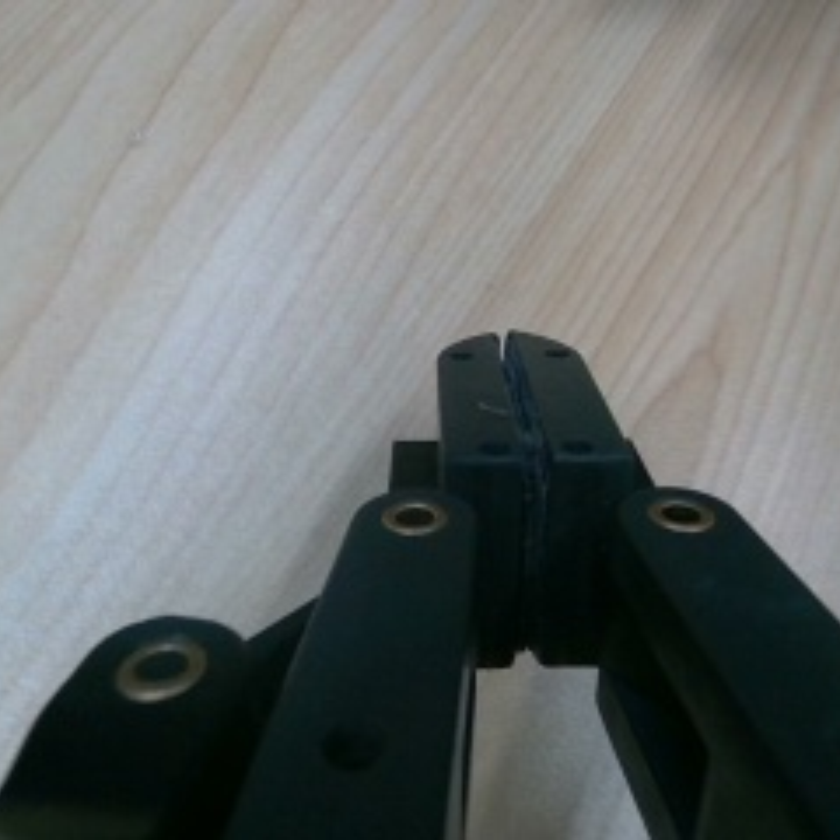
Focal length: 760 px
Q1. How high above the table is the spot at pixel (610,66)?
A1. 0 mm

